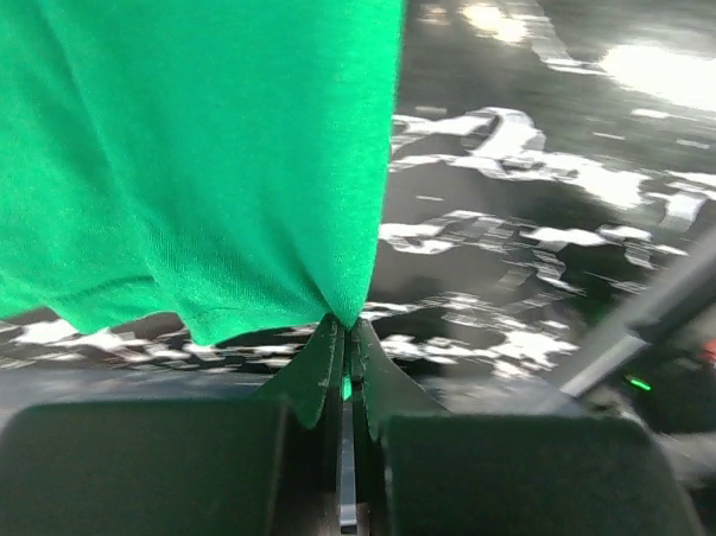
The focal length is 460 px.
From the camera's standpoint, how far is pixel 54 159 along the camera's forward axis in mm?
115

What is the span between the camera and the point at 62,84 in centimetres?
10.5

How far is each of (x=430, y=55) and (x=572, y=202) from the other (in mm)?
98

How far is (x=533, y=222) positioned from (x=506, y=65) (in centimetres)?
7.9

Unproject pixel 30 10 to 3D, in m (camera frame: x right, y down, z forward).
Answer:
(-0.068, -0.053, 0.094)

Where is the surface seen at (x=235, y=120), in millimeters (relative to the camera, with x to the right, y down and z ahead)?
(-29, -35, 109)

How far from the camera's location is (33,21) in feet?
0.312

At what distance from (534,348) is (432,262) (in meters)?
0.123

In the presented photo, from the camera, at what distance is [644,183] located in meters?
0.196

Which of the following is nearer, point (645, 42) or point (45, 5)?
point (45, 5)

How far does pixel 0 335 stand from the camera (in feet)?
0.716

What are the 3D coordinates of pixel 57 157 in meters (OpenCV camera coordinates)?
(-0.076, -0.028, 0.115)

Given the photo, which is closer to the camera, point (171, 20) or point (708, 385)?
point (171, 20)

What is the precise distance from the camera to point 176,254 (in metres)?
0.132

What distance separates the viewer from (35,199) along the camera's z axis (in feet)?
0.398

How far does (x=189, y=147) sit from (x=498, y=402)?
0.274 metres

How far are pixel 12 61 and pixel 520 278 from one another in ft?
0.707

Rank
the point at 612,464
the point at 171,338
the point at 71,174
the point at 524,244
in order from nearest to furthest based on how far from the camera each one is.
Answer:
the point at 612,464, the point at 71,174, the point at 524,244, the point at 171,338

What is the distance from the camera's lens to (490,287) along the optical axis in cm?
24.0

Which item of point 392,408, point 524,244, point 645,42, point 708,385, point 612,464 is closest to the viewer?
point 612,464

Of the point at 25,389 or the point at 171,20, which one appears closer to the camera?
the point at 171,20

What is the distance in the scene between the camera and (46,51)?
99 mm

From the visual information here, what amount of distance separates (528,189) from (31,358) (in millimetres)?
256
